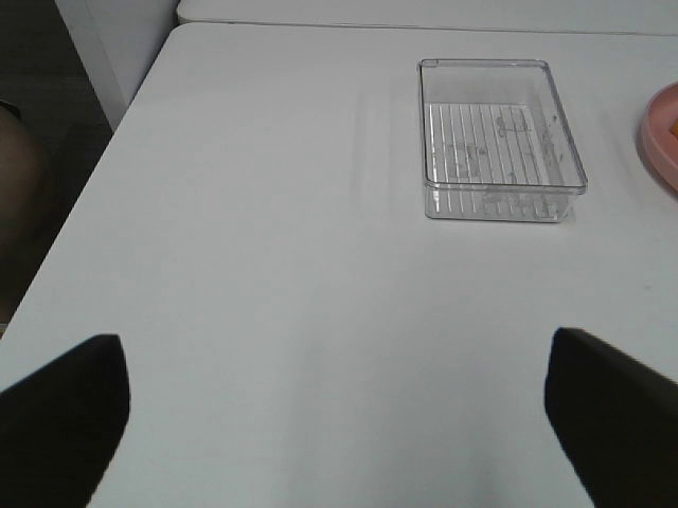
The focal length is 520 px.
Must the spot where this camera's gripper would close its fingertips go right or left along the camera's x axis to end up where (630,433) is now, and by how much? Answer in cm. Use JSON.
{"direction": "right", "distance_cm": 5.1}

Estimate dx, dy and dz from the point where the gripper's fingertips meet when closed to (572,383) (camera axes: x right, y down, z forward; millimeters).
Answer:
(49, 0, -11)

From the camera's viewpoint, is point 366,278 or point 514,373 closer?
point 514,373

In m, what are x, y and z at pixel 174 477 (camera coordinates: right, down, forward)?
(-0.103, 0.158, 0.335)

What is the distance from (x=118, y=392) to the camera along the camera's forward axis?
115 mm

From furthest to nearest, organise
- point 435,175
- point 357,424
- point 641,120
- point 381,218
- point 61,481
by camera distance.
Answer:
point 641,120, point 435,175, point 381,218, point 357,424, point 61,481

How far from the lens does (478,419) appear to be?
35.7cm

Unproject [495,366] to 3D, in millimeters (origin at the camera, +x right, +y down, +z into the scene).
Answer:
(115, 99, 382)

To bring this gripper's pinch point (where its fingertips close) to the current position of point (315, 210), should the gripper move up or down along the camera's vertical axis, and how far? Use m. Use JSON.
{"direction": "up", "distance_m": 0.050}

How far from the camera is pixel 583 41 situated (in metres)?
0.663

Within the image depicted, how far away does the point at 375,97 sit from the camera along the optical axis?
594 millimetres

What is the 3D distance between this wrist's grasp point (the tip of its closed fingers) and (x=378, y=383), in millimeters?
267

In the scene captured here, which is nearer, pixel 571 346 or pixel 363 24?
pixel 571 346

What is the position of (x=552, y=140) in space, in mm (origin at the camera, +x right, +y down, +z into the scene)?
(209, -87, 510)

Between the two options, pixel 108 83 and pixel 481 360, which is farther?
pixel 108 83

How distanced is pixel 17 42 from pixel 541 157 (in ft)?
7.440

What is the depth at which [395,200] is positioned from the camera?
491mm

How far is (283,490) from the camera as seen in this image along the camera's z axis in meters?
0.330

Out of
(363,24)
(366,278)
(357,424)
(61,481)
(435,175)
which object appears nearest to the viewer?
(61,481)

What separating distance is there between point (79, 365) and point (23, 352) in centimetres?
35.2

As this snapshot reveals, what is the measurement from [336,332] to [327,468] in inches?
3.84

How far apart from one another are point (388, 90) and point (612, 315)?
1.106 ft

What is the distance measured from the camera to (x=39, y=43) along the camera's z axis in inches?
82.59

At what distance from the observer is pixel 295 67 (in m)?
0.635

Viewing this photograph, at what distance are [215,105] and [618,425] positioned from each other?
0.555 metres

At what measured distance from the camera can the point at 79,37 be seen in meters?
0.536

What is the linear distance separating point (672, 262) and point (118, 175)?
1.664 ft
